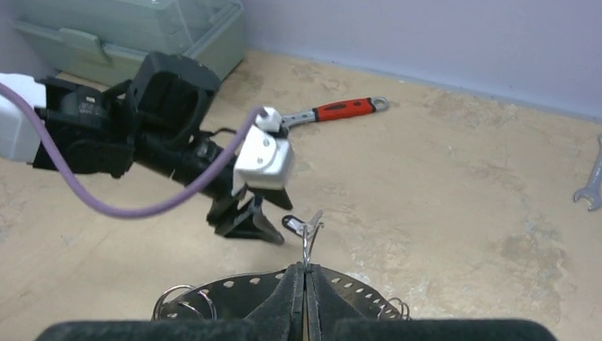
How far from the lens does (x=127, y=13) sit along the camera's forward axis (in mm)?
642

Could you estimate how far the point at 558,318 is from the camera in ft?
1.52

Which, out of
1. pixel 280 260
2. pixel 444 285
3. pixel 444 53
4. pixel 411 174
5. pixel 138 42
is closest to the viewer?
pixel 444 285

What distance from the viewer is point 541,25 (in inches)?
24.97

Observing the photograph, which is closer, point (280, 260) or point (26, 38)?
point (280, 260)

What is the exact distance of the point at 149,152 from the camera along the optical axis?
1.307ft

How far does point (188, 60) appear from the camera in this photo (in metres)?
0.39

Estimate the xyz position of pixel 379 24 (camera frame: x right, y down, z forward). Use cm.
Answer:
(14.7, -27.1, 75.1)

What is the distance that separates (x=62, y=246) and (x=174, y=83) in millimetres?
375

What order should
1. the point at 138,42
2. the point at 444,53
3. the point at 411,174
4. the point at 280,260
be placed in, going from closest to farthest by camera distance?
the point at 280,260
the point at 411,174
the point at 138,42
the point at 444,53

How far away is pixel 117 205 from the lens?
0.63 metres

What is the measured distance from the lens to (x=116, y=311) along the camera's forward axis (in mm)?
516

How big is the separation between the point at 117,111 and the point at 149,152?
0.156ft

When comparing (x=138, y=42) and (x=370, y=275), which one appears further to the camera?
(x=138, y=42)

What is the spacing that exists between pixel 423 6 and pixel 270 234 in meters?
0.49

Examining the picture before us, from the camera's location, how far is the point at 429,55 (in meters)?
0.75

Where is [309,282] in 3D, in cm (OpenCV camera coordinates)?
(0.3, 3.3, 11.7)

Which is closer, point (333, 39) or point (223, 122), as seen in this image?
point (223, 122)

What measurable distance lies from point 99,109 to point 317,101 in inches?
17.33

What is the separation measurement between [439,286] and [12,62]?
2.960 ft

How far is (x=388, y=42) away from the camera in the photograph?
30.33 inches

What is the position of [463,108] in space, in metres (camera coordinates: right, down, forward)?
(0.290, -0.110, 0.710)

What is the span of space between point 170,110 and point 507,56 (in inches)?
23.17
